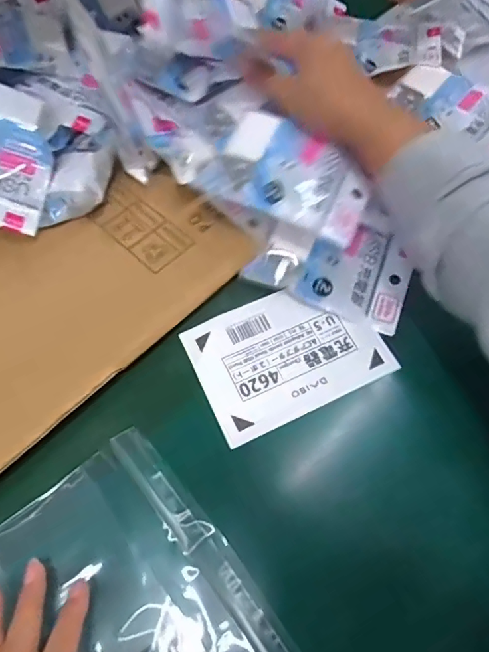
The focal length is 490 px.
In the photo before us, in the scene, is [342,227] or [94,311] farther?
[94,311]

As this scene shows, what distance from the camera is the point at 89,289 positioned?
0.422 m

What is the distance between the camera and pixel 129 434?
0.367 metres

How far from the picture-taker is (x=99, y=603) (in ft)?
1.046

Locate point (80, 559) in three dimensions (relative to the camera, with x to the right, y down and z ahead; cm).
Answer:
(-11.0, 15.7, 33.1)

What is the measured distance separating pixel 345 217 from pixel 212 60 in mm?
204

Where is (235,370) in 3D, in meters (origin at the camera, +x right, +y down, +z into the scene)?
(-0.007, 0.035, 0.391)

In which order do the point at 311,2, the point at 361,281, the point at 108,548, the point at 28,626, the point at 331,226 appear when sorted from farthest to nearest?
the point at 311,2, the point at 361,281, the point at 331,226, the point at 108,548, the point at 28,626

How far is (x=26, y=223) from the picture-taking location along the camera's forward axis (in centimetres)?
42.1

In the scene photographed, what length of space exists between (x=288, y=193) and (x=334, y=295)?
91 millimetres

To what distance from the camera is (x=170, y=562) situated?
0.328m

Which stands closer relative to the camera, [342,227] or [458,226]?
[458,226]

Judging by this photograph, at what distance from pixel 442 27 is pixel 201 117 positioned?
1.005 ft

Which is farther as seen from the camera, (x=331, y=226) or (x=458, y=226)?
(x=331, y=226)

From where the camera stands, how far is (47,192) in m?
0.428

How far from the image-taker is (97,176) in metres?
0.437

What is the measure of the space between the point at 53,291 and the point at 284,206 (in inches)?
8.18

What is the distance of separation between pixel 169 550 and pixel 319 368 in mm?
171

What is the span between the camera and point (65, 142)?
1.546 feet

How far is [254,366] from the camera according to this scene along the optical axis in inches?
15.45

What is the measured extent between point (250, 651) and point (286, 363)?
7.64 inches

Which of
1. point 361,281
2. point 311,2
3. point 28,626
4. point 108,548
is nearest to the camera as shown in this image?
point 28,626

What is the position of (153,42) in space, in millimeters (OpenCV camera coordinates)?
(-77, -242, 421)
